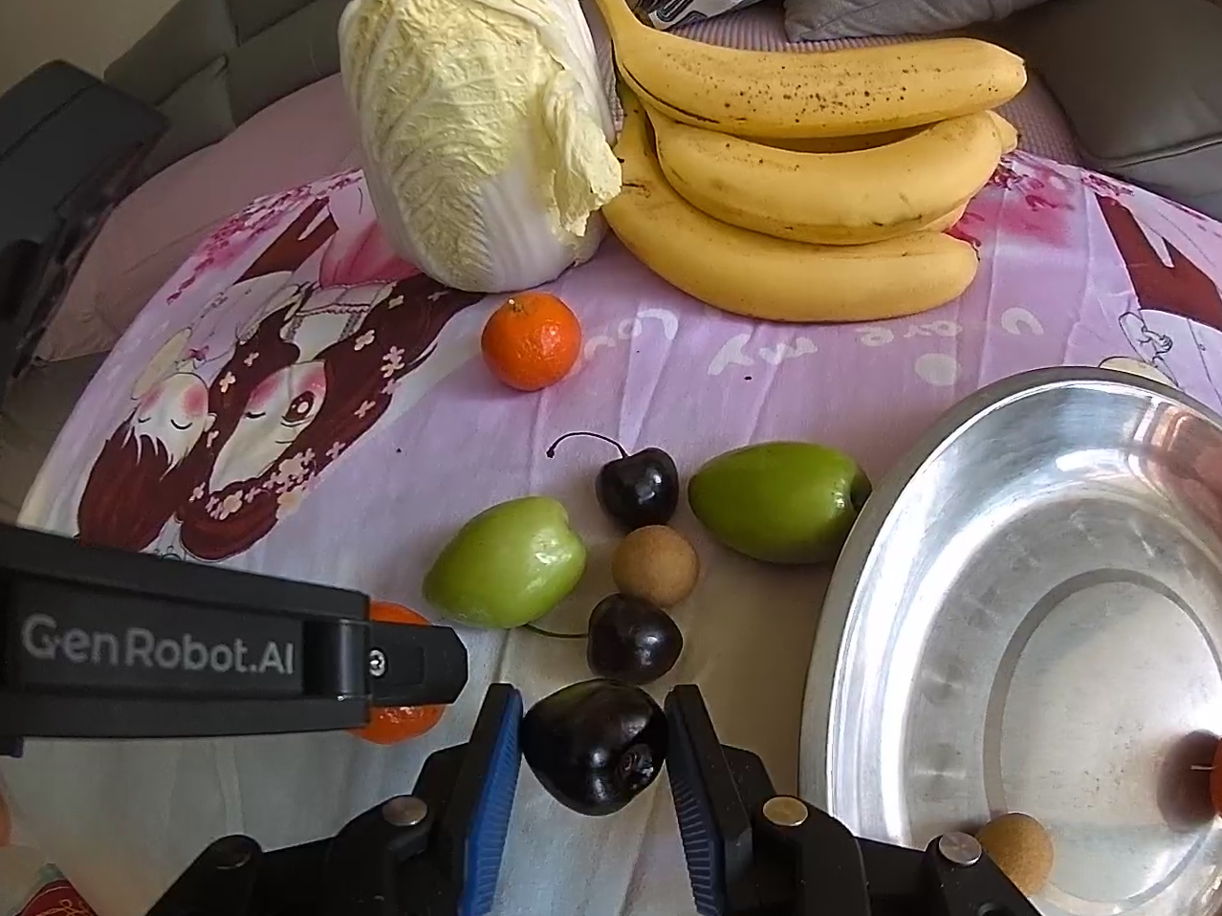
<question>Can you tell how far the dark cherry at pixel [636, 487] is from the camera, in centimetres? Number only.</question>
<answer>18.9</answer>
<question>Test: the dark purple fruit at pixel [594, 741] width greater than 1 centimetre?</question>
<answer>yes</answer>
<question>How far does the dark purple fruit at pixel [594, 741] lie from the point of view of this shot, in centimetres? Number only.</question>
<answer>11.0</answer>
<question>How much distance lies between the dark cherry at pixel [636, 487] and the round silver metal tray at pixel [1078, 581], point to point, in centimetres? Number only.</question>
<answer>15.8</answer>
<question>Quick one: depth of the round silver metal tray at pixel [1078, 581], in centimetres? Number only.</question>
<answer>14.6</answer>
